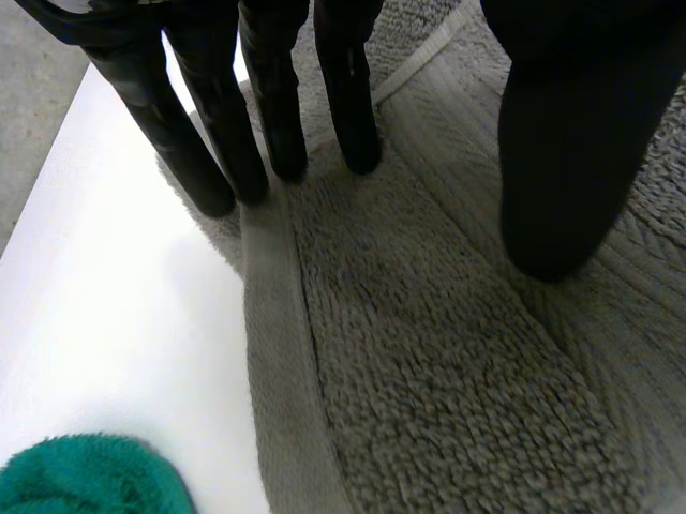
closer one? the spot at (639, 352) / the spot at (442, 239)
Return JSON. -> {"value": "spot at (639, 352)"}
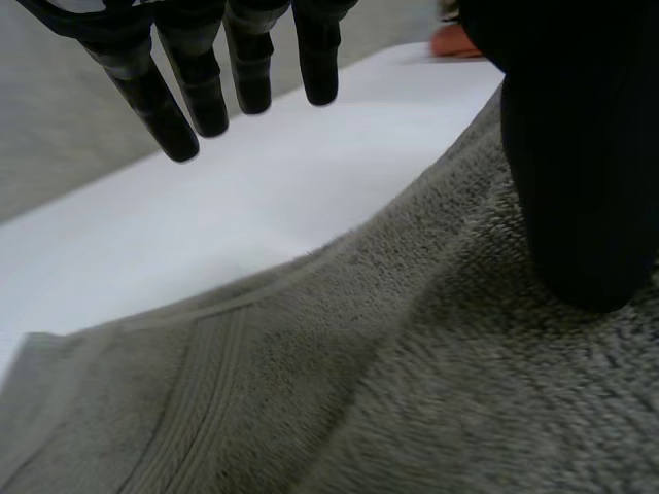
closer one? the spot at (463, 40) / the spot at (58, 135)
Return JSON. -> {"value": "spot at (58, 135)"}
